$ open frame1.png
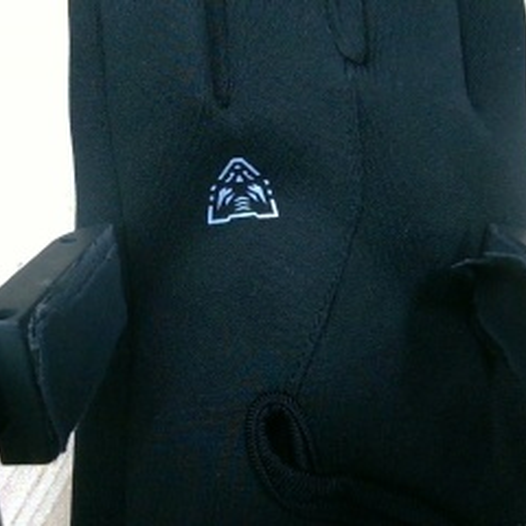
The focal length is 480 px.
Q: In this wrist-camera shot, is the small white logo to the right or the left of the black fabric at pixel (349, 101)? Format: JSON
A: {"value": "left"}
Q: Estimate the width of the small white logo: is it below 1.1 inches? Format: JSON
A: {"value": true}
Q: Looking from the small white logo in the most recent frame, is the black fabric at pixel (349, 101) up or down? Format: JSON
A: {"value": "up"}
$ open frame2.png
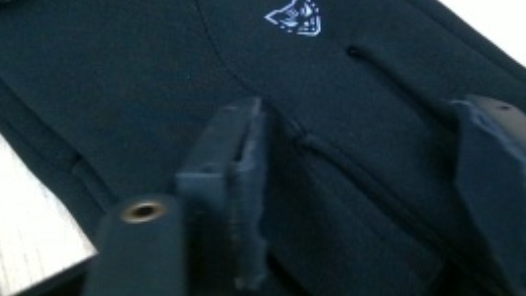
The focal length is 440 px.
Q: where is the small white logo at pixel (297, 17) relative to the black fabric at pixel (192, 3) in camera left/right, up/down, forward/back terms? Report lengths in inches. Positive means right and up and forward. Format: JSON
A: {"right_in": 1.3, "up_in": -0.2, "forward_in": -0.2}
